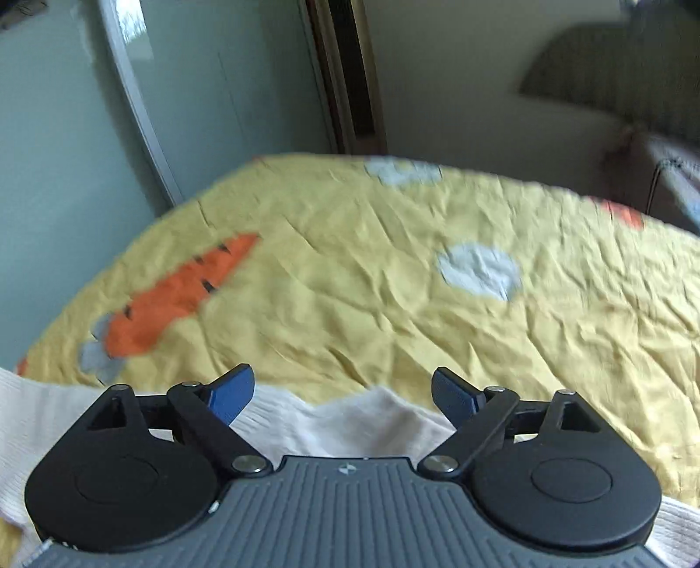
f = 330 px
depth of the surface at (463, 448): 0.06 meters.
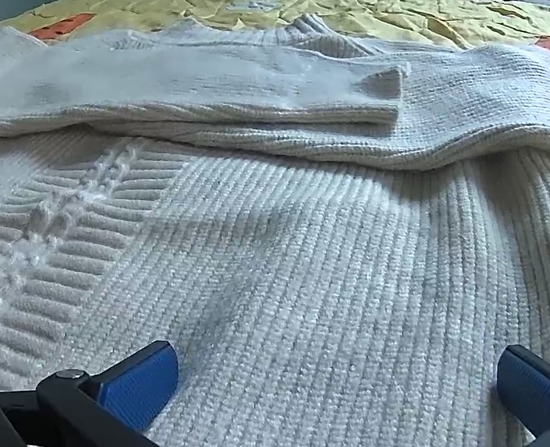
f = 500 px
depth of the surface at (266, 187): 0.22 meters.
